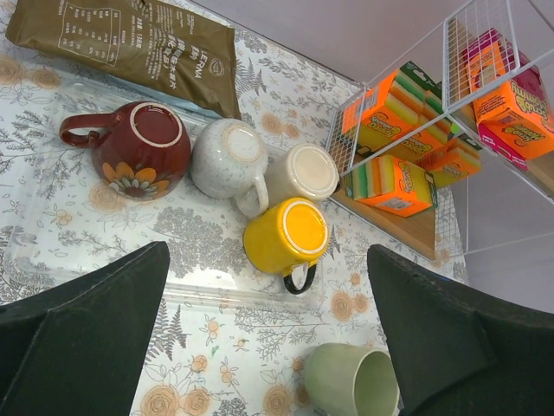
At what distance from the camera does the white mug @ x=227, y=158 appear? (in millimetres)
397
Estimate depth: the yellow mug @ x=286, y=234. (in millimetres)
404
What's the camera's distance to point x=189, y=86? (in millimetres)
460
Give me the depth of point x=63, y=362. (in millimetres)
76
For this image, determine the depth of point x=338, y=295. (in millimetres)
530
The maroon flowered mug @ x=143, y=147 or the cream mug @ x=303, y=172: which one is nearer the camera?
maroon flowered mug
Which of point x=479, y=183 and point x=175, y=222 is at the front, depth-wise?
point x=175, y=222
